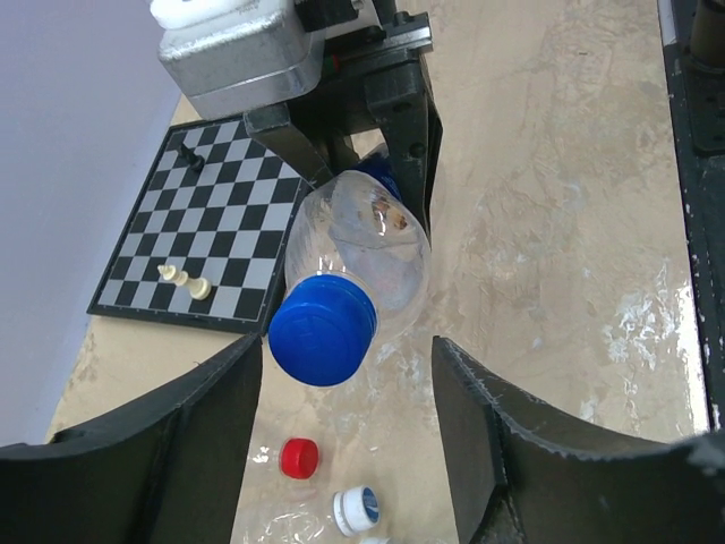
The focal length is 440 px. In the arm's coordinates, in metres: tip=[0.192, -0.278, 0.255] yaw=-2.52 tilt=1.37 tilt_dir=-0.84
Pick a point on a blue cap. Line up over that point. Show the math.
Blue cap: pixel (323, 328)
Where the gripper would land: (345, 348)
Error right in the picture ≈ 0.003 m
Error up in the picture ≈ 0.000 m
Picture right, in the arm's axes = (cos(yaw), sin(yaw)) = (cos(-2.52), sin(-2.52)) = (-0.813, -0.582)
Picture up, in the arm's axes = (-sin(yaw), cos(yaw)) = (0.582, -0.813)
Move = error right · picture right + error up · picture up = 0.003 · (-0.813, -0.582) + 0.000 · (0.582, -0.813) = (-0.002, -0.002) m
Target = tip + move = (0.192, -0.278) + (-0.002, -0.002) = (0.190, -0.280) m
Length of the move = √((-0.002)² + (-0.002)²) = 0.003 m
Lined up before moving (within 0.02 m)? 0.003 < 0.02, so yes
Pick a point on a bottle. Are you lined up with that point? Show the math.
Bottle: pixel (358, 249)
Where the gripper would land: (345, 348)
Error right in the picture ≈ 0.000 m
Error up in the picture ≈ 0.043 m
Picture right, in the arm's axes = (cos(yaw), sin(yaw)) = (cos(-2.52), sin(-2.52)) = (-0.813, -0.582)
Picture up, in the arm's axes = (-sin(yaw), cos(yaw)) = (0.582, -0.813)
Move = error right · picture right + error up · picture up = 0.000 · (-0.813, -0.582) + 0.043 · (0.582, -0.813) = (0.025, -0.035) m
Target = tip + move = (0.192, -0.278) + (0.025, -0.035) = (0.217, -0.313) m
Length of the move = √(0.025² + (-0.035)²) = 0.043 m
Lined up (within 0.02 m)? 0.043 ≥ 0.02, so no
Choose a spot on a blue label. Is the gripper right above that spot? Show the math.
Blue label: pixel (368, 498)
Where the gripper would land: (345, 348)
Error right in the picture ≈ -0.095 m, after correcting for the viewing angle (in raw pixels, the point is right of the landing spot)
Error up in the picture ≈ -0.038 m
Picture right, in the arm's axes = (cos(yaw), sin(yaw)) = (cos(-2.52), sin(-2.52)) = (-0.813, -0.582)
Picture up, in the arm's axes = (-sin(yaw), cos(yaw)) = (0.582, -0.813)
Move = error right · picture right + error up · picture up = -0.095 · (-0.813, -0.582) + (-0.038) · (0.582, -0.813) = (0.055, 0.086) m
Target = tip + move = (0.192, -0.278) + (0.055, 0.086) = (0.247, -0.192) m
Length of the move = √(0.055² + 0.086²) = 0.102 m
Lined up (within 0.02 m)? 0.102 ≥ 0.02, so no
